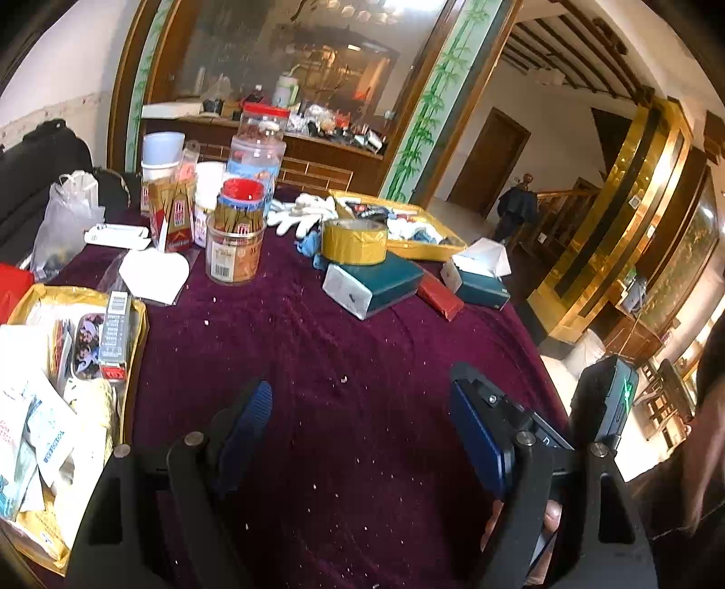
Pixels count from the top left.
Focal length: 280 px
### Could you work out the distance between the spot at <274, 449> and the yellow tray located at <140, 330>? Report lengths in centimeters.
Close to 18.1 centimetres.

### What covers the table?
A dark purple, velvety cloth covers the table.

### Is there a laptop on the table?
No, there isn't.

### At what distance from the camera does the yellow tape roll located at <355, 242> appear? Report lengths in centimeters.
38.7 centimetres, roughly.

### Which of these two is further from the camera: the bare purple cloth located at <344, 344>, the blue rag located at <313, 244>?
The blue rag is the more distant one.

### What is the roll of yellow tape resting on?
The roll of tape is resting on a dark green and white box.

